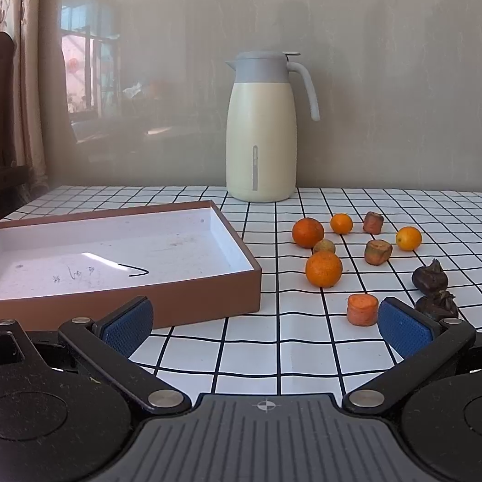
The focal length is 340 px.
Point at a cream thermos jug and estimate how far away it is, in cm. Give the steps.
Location: (261, 130)
Edge pixels: (272, 51), (272, 202)
Apparent size = 202 − 51 = 151 px
Real size ≈ 27.1 cm
Depth = focal length × real size / apparent size = 340 × 27.1 / 151 = 61.0 cm
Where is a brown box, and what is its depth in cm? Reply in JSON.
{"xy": [97, 268], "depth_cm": 37.7}
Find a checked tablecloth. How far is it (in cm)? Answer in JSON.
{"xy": [473, 222], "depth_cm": 54.3}
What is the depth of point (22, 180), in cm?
66.1
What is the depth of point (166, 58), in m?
0.668
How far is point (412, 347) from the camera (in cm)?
10.4
